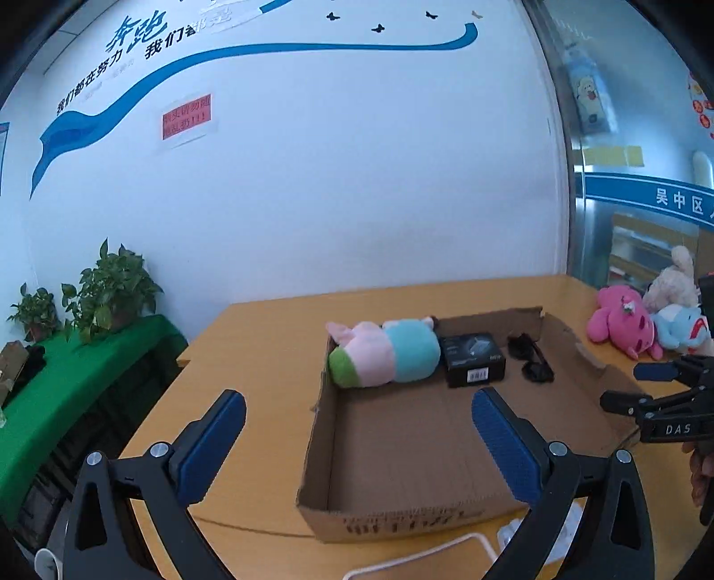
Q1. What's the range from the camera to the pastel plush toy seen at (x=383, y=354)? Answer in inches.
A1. Approximately 16 inches.

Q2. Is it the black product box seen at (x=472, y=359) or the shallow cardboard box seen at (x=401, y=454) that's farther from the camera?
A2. That would be the black product box.

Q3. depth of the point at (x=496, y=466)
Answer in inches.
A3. 11 inches, roughly.

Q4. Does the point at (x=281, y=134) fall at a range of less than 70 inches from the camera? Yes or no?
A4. yes

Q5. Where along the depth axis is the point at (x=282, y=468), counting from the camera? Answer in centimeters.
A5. Roughly 32 centimeters from the viewpoint.

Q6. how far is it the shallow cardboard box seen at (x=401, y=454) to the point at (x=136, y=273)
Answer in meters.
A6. ~1.09 meters

